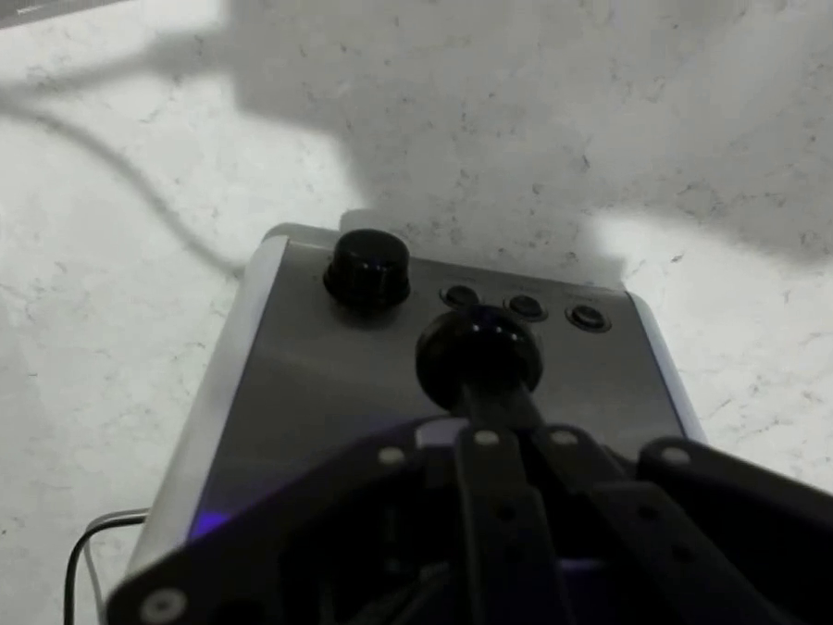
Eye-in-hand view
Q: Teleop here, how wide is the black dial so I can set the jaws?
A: 2.8 centimeters
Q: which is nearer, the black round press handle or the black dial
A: the black round press handle
